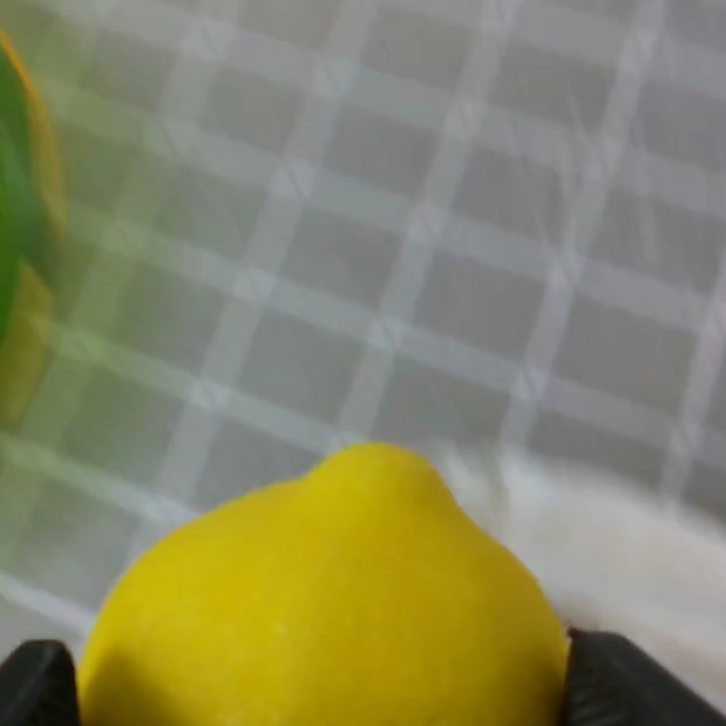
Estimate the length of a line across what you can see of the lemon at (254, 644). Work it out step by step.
Real span ≈ 5.2 cm
Edges: (87, 644), (565, 644)
Apparent span = 565 − 87 = 478 px
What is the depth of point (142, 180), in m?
0.369
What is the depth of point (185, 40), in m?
0.380
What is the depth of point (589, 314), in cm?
34.1
